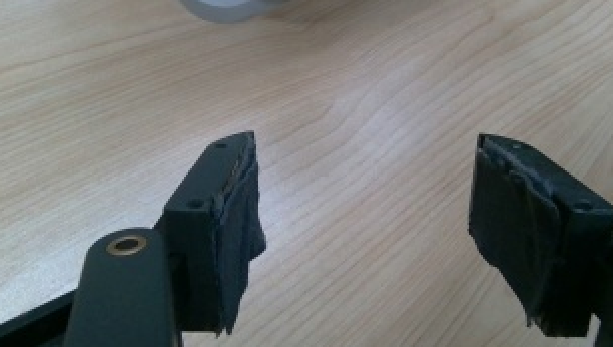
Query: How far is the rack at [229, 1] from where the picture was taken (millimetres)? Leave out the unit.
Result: 231
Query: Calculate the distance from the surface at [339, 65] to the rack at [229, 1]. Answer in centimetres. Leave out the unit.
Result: 6.9
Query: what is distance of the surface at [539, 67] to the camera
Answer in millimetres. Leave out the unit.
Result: 292
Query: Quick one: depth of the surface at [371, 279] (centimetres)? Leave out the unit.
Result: 19.8
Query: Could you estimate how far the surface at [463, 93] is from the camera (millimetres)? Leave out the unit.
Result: 262
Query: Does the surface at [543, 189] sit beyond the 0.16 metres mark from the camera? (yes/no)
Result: No
